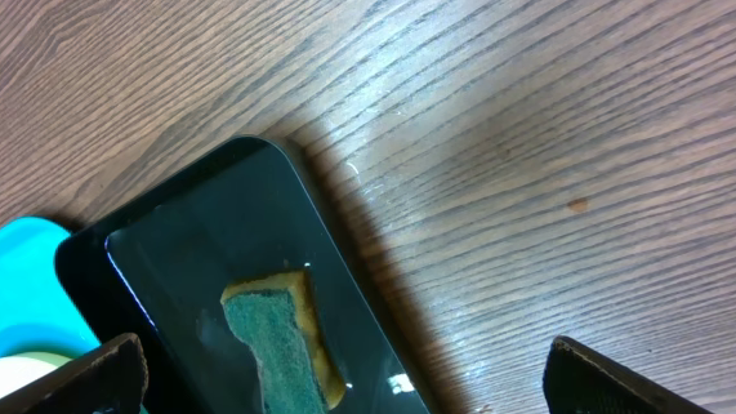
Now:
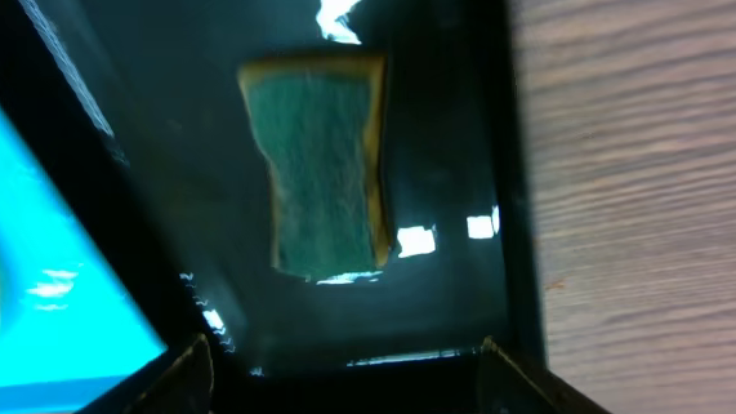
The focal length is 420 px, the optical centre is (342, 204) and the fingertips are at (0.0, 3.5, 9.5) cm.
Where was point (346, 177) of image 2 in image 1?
[292, 348]
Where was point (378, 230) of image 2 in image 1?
[326, 380]
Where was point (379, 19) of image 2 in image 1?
[296, 250]
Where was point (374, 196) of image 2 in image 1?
[318, 357]
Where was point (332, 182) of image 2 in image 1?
[283, 353]
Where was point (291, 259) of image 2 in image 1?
[272, 408]
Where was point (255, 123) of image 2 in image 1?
[230, 322]
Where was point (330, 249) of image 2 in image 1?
[294, 399]
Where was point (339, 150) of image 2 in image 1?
[283, 332]
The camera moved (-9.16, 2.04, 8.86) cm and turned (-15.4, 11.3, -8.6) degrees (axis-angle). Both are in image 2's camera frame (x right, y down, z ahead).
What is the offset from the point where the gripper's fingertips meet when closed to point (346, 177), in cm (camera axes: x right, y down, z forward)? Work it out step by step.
Match in image 1: (292, 348)
Lens distortion: small
Without the rotation = (292, 348) rotated by (15.4, -11.3, 8.6) degrees = (197, 219)
Disparity in x = 197 - 346 = -149 px
Pixels from centre = 197 - 342 = -145 px
Depth = (focal length * move right - pixels from centre * move ahead) / disparity = (420 * (-9.16) - (-145) * 8.86) / (-149) = (-3847.2 - (-1284.7)) / (-149) = -2562.5 / (-149) = 17.2 cm
Right of the camera = (x - centre x) * depth / focal length = (346 - 342) * 17.2 / 420 = 0.2 cm
Down from the camera = (y - centre y) * depth / focal length = (177 - 204) * 17.2 / 420 = -1.1 cm
Offset = (right, down, depth) - fingertips = (0.2, -1.1, 17.2) - (0.0, 3.5, 9.5) = (0.2, -4.6, 7.7) cm
Between the fingers? no
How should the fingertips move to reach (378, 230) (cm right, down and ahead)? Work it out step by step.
Match in image 1: (326, 380)
Lens distortion: small
Without the rotation = (326, 380) rotated by (15.4, -11.3, 8.6) degrees = (228, 251)
Disparity in x = 228 - 378 = -150 px
Pixels from centre = 228 - 342 = -114 px
Depth = (focal length * move right - pixels from centre * move ahead) / disparity = (420 * (-9.16) - (-114) * 8.86) / (-150) = (-3847.2 - (-1010.04)) / (-150) = -2837.16 / (-150) = 18.9 cm
Right of the camera = (x - centre x) * depth / focal length = (378 - 342) * 18.9 / 420 = 1.6 cm
Down from the camera = (y - centre y) * depth / focal length = (230 - 204) * 18.9 / 420 = 1.2 cm
Offset = (right, down, depth) - fingertips = (1.6, 1.2, 18.9) - (0.0, 3.5, 9.5) = (1.6, -2.3, 9.4) cm
Between the fingers? no
